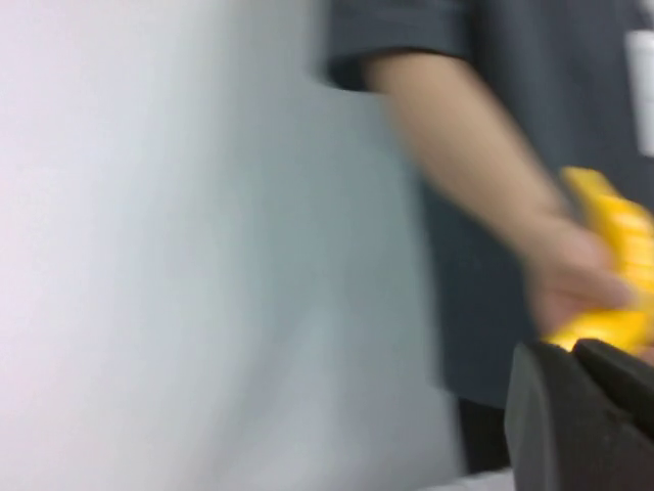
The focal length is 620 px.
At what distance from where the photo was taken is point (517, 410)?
108 mm

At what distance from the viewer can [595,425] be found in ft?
0.26

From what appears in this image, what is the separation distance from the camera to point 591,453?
7.0 cm

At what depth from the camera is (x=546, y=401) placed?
0.283 ft

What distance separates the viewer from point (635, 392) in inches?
3.55

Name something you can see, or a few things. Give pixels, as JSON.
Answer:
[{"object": "banana", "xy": [618, 230]}]

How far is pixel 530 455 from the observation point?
99 millimetres

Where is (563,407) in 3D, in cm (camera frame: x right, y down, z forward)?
(3.2, 2.0, 8.3)

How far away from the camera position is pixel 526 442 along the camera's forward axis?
10.2cm

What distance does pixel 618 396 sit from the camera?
0.304 feet

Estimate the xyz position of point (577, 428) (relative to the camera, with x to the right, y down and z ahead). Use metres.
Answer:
(0.031, 0.021, 0.077)
